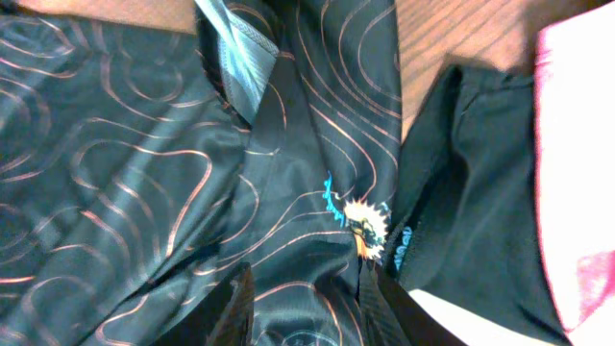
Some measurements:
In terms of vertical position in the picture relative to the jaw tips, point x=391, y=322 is further down.
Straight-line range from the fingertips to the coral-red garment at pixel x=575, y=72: 19.3 cm.
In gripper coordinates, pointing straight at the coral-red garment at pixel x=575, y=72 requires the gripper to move up.
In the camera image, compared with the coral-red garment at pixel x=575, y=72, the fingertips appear lower.
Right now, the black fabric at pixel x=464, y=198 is 12.9 cm from the gripper tips.
